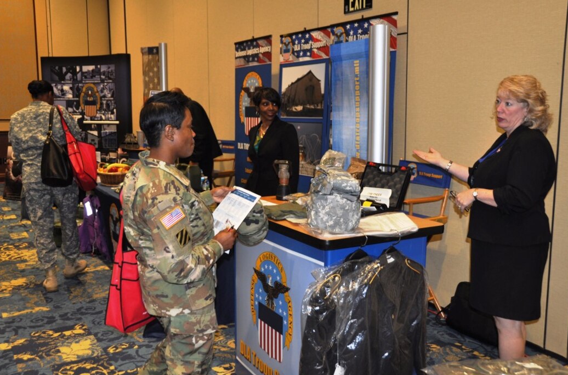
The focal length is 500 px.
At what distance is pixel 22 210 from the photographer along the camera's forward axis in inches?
179

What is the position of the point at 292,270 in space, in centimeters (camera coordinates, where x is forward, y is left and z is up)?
(214, -4, -36)

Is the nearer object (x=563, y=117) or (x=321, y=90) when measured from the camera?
(x=563, y=117)

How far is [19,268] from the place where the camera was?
15.4 feet

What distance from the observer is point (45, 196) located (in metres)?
3.98

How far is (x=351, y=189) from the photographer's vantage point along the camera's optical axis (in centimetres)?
199

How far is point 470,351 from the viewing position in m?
3.06

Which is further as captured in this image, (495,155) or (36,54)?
(36,54)

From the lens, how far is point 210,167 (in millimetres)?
5006

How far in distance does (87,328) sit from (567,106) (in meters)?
3.33

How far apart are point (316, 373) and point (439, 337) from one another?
166 cm

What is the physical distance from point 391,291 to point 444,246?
2.01m

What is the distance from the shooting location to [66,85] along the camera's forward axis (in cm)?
901

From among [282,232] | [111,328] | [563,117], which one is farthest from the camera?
[111,328]

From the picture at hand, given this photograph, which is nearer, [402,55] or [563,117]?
[563,117]

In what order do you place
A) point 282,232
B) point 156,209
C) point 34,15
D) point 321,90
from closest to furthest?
1. point 156,209
2. point 282,232
3. point 321,90
4. point 34,15

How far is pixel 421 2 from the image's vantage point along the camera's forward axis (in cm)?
369

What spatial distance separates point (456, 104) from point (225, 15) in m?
3.76

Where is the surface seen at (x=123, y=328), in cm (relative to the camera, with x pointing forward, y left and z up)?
(217, 70, -61)

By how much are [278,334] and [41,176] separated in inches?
99.9

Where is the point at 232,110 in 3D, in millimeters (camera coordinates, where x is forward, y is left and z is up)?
(6357, 651, 979)

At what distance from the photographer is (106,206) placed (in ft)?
14.8

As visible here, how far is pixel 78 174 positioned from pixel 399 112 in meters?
2.58
